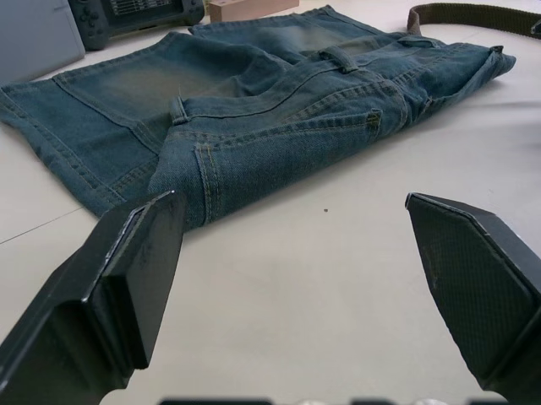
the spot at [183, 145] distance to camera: 24.5 centimetres
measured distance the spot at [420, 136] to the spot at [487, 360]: 25.6 centimetres
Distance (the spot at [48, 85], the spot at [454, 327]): 45.8 centimetres
